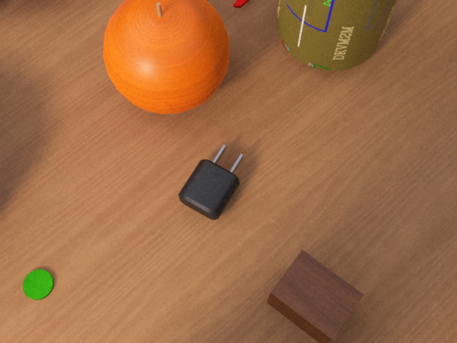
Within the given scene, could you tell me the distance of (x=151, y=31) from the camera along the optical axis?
32.9 centimetres

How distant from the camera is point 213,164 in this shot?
0.36 meters

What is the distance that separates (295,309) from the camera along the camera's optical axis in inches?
12.08

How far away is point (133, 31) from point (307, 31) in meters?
0.11

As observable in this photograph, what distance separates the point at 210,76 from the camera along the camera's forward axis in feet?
1.13

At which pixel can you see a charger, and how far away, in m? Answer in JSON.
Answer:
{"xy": [211, 187], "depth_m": 0.353}

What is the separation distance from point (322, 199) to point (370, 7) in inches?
4.69

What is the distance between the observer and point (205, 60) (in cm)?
33.7

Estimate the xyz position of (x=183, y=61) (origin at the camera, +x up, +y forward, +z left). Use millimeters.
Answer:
(63, 331, 26)

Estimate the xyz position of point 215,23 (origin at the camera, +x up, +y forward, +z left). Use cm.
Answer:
(8.8, 34.4, 0.8)

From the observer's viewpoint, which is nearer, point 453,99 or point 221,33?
point 221,33

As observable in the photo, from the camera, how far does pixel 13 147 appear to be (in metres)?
0.38

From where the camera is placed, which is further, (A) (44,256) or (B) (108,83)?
(B) (108,83)

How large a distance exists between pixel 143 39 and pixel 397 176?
0.594ft

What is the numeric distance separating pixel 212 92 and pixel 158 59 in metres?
0.05

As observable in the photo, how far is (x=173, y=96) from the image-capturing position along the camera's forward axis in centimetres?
34.2

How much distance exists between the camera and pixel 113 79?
0.35 m
